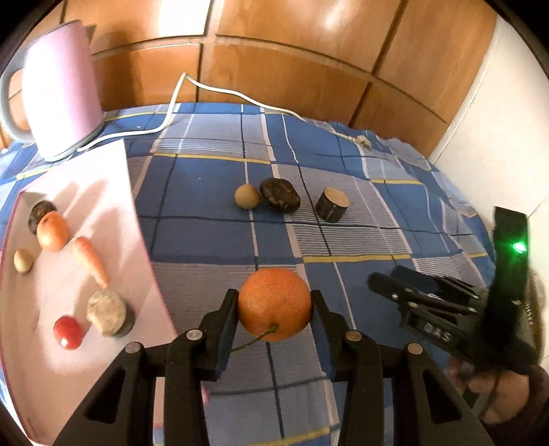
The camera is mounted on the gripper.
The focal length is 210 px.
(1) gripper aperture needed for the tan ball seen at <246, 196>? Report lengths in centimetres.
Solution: 2.6 centimetres
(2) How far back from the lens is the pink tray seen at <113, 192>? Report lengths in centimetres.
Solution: 17.9 centimetres
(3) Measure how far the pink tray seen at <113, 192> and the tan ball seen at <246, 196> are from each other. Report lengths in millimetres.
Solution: 151 millimetres
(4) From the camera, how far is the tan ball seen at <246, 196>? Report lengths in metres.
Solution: 0.204 metres
